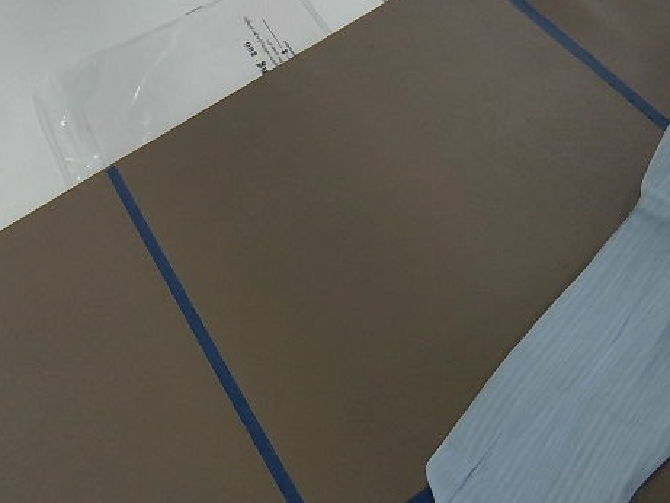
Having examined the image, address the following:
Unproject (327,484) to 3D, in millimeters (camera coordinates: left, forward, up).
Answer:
(5, 457, -160)

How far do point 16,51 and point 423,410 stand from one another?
73.1 centimetres

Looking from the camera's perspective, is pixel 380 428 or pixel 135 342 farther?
pixel 135 342

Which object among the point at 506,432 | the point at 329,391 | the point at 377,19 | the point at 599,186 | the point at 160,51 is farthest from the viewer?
the point at 160,51

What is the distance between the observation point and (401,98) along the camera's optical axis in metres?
0.609

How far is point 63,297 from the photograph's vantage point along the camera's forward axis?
56.9cm

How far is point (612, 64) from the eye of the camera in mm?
587

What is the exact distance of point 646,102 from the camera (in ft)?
1.846

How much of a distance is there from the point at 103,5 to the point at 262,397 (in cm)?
64.1

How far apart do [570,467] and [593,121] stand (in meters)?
0.286

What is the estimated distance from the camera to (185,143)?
0.627 metres

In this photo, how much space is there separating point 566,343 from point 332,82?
318 millimetres

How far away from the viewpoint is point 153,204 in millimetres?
600

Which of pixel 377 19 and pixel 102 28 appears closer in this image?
pixel 377 19

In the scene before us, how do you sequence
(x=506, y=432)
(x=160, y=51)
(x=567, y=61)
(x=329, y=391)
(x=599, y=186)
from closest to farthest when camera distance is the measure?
1. (x=506, y=432)
2. (x=329, y=391)
3. (x=599, y=186)
4. (x=567, y=61)
5. (x=160, y=51)

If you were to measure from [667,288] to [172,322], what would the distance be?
1.227ft

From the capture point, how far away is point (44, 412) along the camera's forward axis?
20.47 inches

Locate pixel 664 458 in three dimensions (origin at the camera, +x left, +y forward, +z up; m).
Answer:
(-0.212, 0.427, -0.133)

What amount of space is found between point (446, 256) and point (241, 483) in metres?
0.228

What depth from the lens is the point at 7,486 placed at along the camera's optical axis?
495mm

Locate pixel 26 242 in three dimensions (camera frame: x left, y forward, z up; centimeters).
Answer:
(27.4, 60.4, 0.8)

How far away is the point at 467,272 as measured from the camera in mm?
517

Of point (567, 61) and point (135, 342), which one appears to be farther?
point (567, 61)
